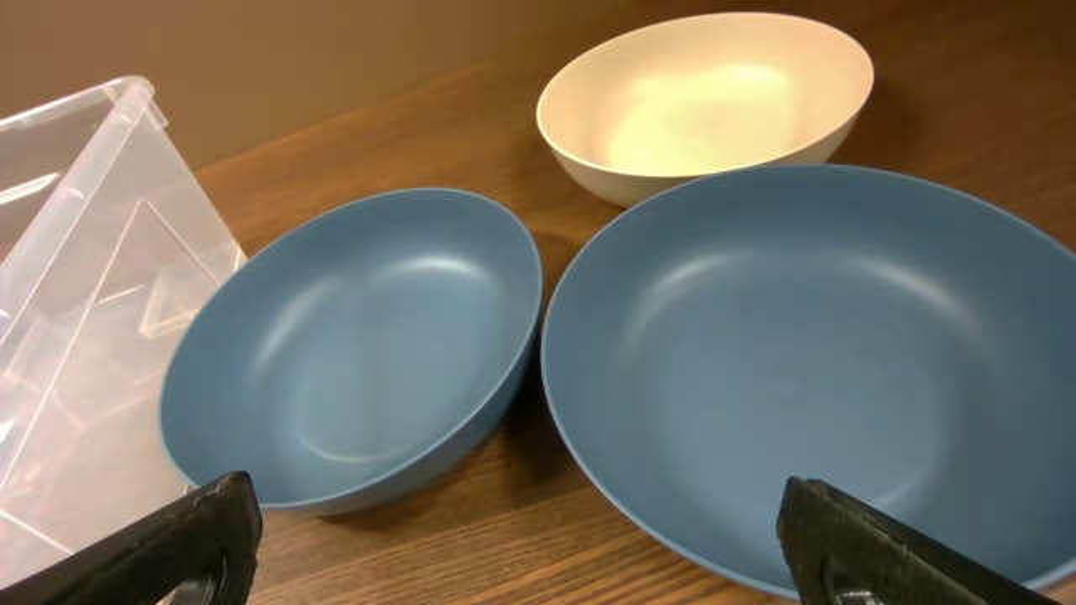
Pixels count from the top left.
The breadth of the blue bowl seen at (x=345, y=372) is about 19 cm.
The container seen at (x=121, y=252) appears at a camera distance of 28 cm.
